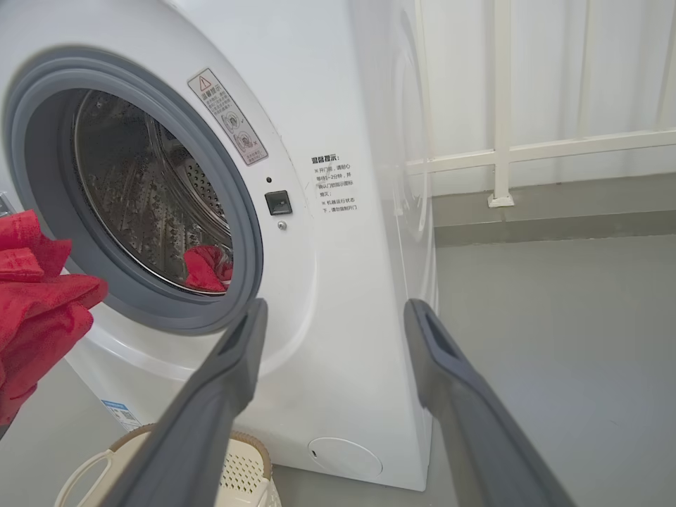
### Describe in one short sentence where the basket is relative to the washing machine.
The basket is on the floor in front of the washing machine.

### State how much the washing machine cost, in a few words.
Can't tell from the photo.

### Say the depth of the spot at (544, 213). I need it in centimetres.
about 94.7 centimeters

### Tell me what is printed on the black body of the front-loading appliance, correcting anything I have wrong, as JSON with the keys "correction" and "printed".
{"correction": "The appliance's body is white, not black.", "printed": "dark text in Chinese characters"}

